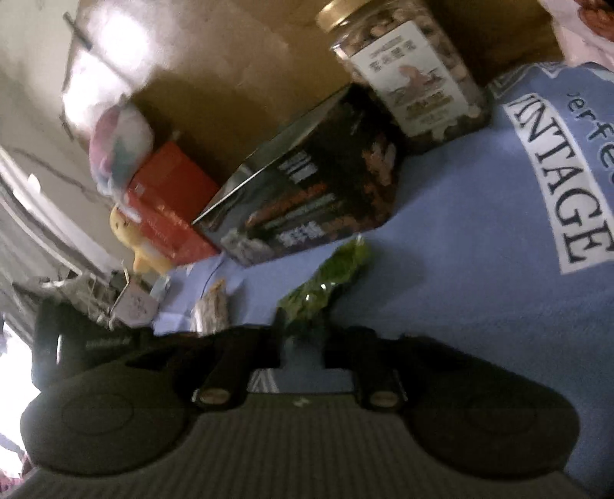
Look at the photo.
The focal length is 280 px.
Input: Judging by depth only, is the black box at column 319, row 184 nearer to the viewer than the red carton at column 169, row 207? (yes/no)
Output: yes
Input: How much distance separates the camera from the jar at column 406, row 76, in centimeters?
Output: 18.2 centimeters
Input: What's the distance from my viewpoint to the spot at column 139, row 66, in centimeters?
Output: 34.9 centimeters
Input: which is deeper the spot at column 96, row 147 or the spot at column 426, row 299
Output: the spot at column 96, row 147
